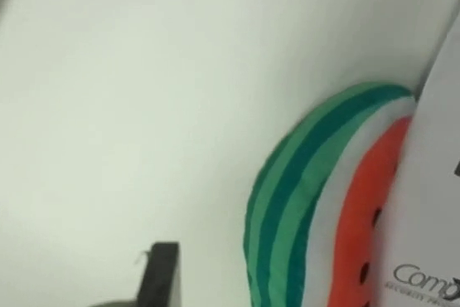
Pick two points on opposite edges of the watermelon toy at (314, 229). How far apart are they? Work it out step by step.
Actual size ≈ 4.5 cm
Opposite edges: (246, 216), (372, 240)
Size in pixels = √((372 − 246)² + (240 − 216)²) = 128 px
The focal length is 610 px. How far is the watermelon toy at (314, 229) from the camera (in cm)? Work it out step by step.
Depth = focal length × actual size / size in pixels = 610 × 4.5 / 128 = 21.4 cm
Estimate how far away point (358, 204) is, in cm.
20.3
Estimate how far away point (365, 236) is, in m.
0.210
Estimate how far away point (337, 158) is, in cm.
20.1
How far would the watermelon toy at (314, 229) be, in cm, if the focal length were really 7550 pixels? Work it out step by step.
Depth = focal length × actual size / size in pixels = 7550 × 4.5 / 128 = 265.4 cm
